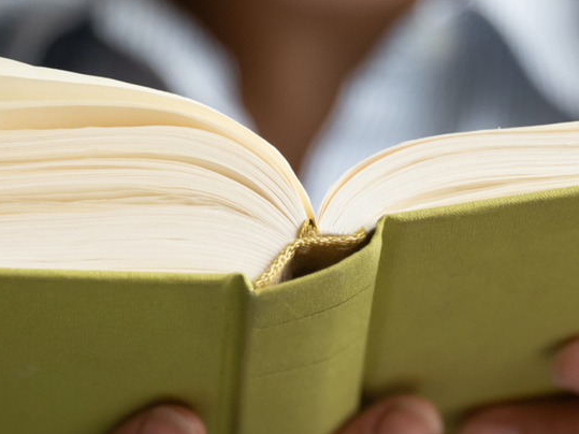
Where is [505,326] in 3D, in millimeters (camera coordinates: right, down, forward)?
(85, 43, 473)

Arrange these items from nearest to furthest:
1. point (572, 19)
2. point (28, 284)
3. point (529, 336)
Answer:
point (28, 284) < point (529, 336) < point (572, 19)

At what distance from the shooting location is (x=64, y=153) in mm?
420

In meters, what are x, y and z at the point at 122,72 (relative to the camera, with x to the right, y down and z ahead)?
(-0.14, -0.12, 1.01)

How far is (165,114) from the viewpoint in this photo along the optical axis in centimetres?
42

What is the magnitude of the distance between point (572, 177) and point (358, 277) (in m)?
0.08

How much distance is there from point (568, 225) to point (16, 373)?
8.0 inches

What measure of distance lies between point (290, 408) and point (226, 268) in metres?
0.08

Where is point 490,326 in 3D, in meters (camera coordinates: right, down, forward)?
(0.08, 0.04, 0.47)

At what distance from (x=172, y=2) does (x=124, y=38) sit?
0.21 m

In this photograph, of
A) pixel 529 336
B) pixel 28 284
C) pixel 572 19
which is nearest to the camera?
pixel 28 284

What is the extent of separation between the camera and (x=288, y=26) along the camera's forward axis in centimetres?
106

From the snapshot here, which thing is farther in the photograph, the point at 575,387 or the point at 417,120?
the point at 417,120

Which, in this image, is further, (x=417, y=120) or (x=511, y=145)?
(x=417, y=120)

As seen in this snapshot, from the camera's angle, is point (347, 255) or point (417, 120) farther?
point (417, 120)

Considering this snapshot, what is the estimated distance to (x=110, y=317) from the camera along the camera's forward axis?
0.41 metres

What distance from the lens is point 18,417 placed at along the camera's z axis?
1.51 feet

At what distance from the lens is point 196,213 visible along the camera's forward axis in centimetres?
42

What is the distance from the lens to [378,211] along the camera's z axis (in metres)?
0.43

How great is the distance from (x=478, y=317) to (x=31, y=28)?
64 centimetres

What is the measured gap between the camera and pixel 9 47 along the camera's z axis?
1.02 metres

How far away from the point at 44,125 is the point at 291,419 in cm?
15

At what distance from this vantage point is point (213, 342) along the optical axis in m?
0.42
